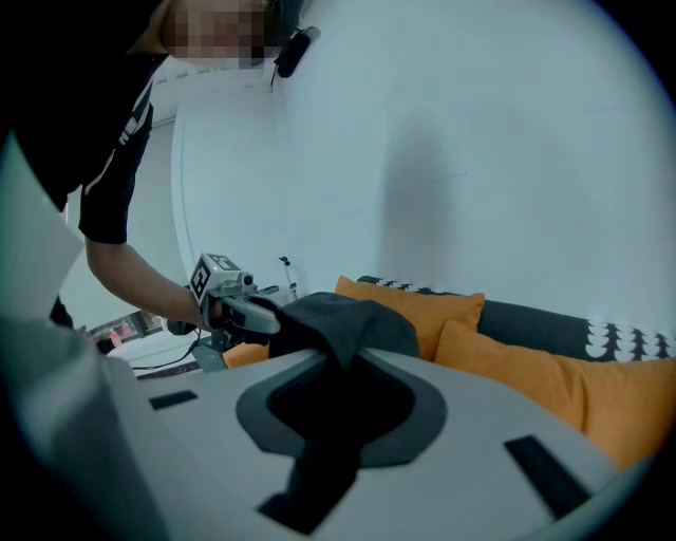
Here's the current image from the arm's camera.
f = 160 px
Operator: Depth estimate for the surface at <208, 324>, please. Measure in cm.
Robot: 20.3
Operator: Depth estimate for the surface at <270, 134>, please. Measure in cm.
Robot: 114.0
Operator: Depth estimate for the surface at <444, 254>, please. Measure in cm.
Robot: 37.7
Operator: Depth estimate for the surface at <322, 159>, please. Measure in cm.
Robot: 73.6
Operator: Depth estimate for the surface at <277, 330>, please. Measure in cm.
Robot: 19.5
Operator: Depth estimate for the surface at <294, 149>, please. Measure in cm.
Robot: 97.6
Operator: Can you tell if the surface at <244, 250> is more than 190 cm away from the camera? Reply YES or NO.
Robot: NO.
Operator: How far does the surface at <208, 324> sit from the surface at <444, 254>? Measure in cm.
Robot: 52.4
